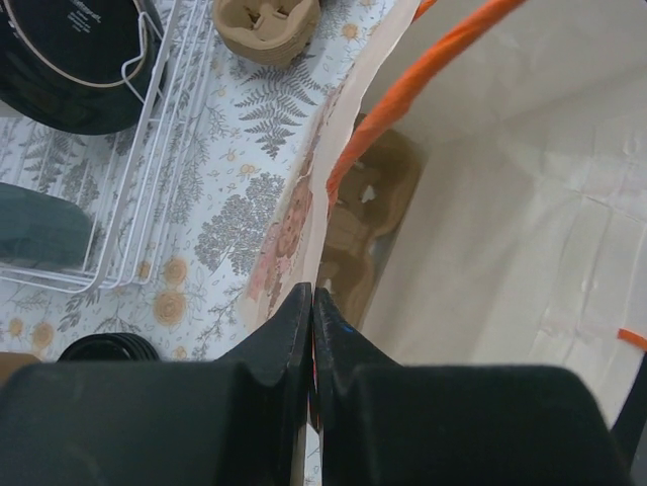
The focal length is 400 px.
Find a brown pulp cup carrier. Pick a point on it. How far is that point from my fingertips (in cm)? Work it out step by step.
Where the fingertips would meet: at (311, 294), depth ≈ 14.9 cm
Brown pulp cup carrier: at (266, 30), depth ≈ 46.2 cm
Forward = object depth − fingertip depth = 46.2 − 14.9 = 31.3 cm
Right of the fingertips ≈ -5.6 cm
Down from the fingertips ≈ -27.1 cm
Distance = √(forward² + right² + down²) = √(31.3² + (-5.6)² + (-27.1)²) = 41.8 cm
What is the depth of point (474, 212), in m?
0.338
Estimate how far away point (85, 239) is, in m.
0.450
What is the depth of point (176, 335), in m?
0.433
